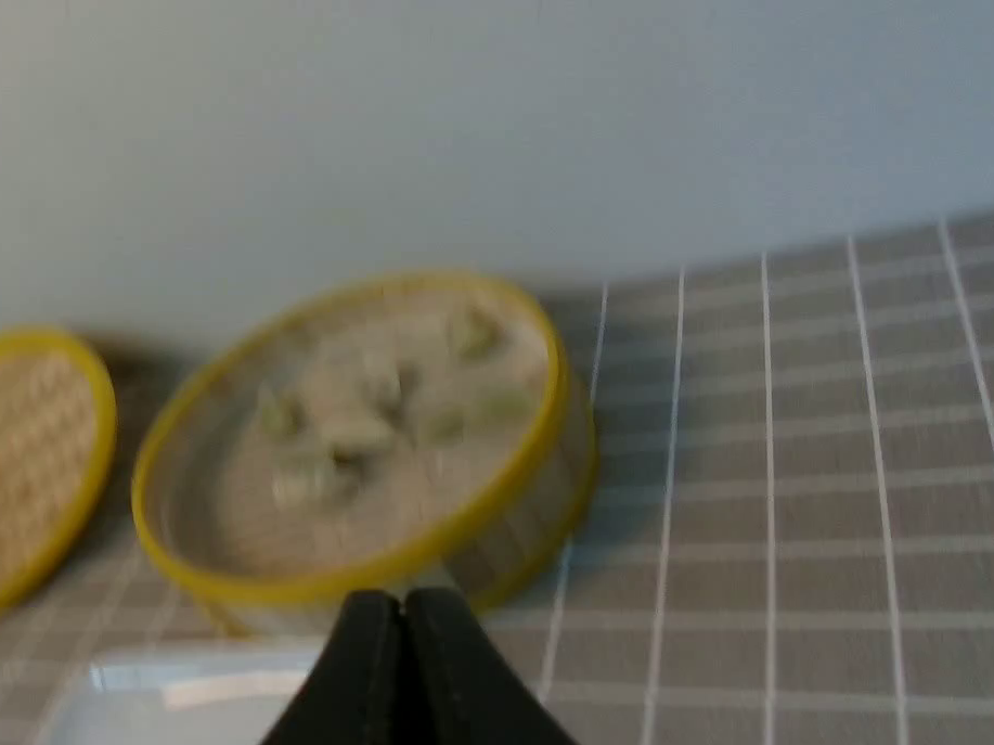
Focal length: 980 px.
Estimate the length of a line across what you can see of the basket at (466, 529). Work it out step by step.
Real size: about 26.9 cm
Opposite edges: (134, 483), (591, 423)
Size in the image = sqrt((591 - 134)^2 + (483 - 423)^2) = 461 px
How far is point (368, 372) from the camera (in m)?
0.619
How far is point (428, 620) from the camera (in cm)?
10.4
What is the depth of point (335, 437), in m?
0.586
